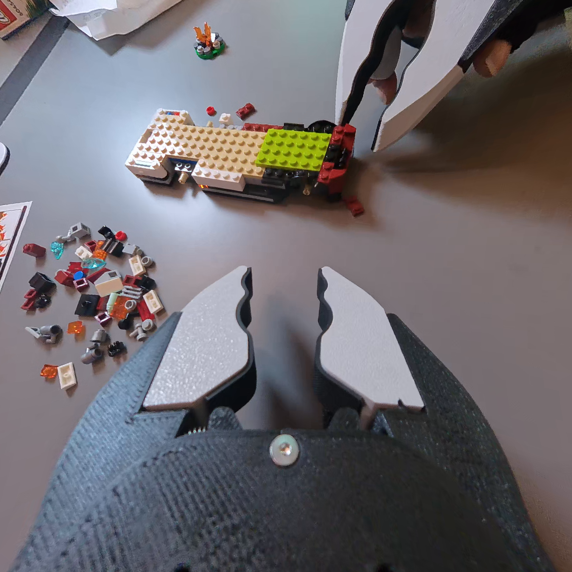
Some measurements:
Which is further off, the point at x=228, y=343 or the point at x=266, y=178?
A. the point at x=228, y=343 B. the point at x=266, y=178
B. the point at x=266, y=178
How much distance lies between the point at x=367, y=370 and the point at x=4, y=375, point to point?
A. 8.9 cm B. 15.1 cm C. 43.6 cm D. 25.7 cm
D. 25.7 cm
Estimate how far from the lens the point at x=87, y=33 is.
A. 58.5 cm B. 218.4 cm C. 30.3 cm D. 113.1 cm
C. 30.3 cm
how much farther is the point at x=4, y=375 compared to the point at x=367, y=370
A. 10.4 cm B. 2.6 cm C. 5.3 cm D. 20.8 cm
A. 10.4 cm
which of the point at x=32, y=63 and the point at x=120, y=395 does the camera see from farther away
A. the point at x=120, y=395 B. the point at x=32, y=63
B. the point at x=32, y=63
